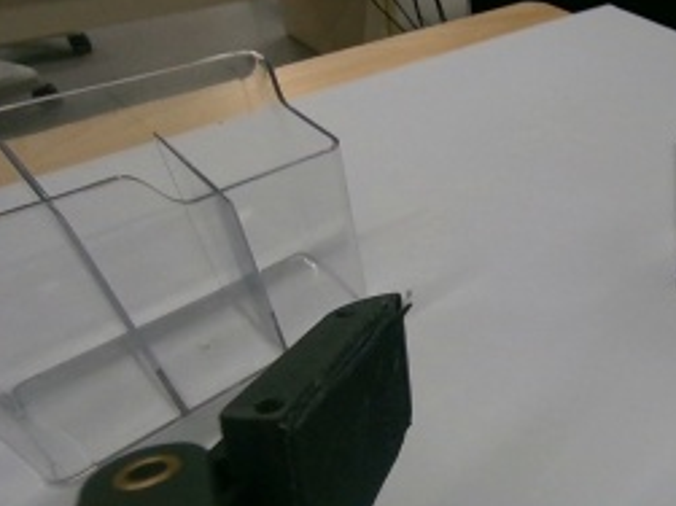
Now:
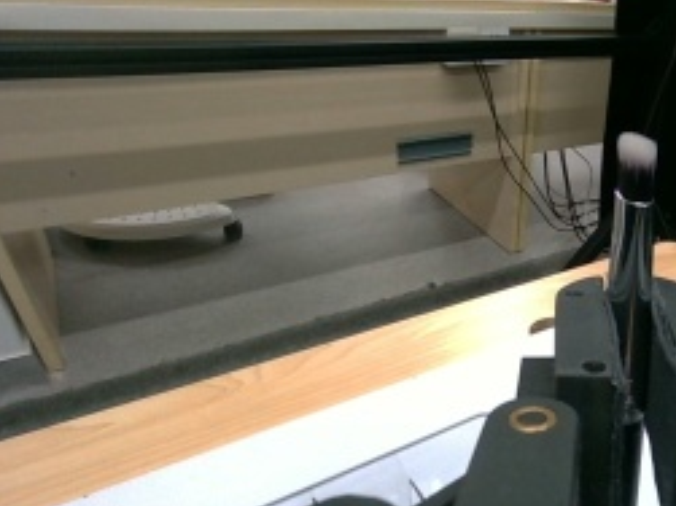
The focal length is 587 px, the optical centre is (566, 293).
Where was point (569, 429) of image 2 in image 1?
on the gripper
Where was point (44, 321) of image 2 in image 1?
out of view
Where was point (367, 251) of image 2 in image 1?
hidden
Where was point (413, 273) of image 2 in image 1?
hidden
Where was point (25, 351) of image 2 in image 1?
out of view
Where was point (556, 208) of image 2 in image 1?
hidden
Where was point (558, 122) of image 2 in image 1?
out of view
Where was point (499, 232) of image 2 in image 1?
hidden
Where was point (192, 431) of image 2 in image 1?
out of view
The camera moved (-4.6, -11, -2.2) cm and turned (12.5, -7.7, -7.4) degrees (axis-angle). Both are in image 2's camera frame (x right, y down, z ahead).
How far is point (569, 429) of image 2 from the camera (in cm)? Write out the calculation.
Same point in image 1: it moves with the camera, so can't triangulate
Estimated depth ≈ 6.9 cm
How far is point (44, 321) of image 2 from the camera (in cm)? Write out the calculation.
Same point in image 1: out of view, so can't triangulate
Estimated depth ≈ 121.4 cm
